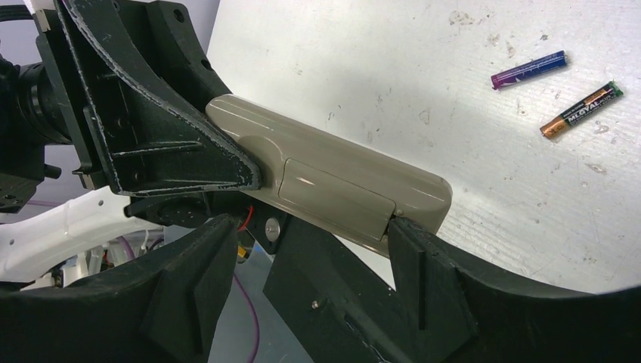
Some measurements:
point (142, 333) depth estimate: 0.070 m.
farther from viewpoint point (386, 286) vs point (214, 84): Point (386, 286).
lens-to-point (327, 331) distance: 0.343 m.
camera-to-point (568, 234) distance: 0.202 m.
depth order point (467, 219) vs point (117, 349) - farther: Point (467, 219).
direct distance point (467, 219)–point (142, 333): 0.233 m.
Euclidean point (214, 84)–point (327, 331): 0.272 m.
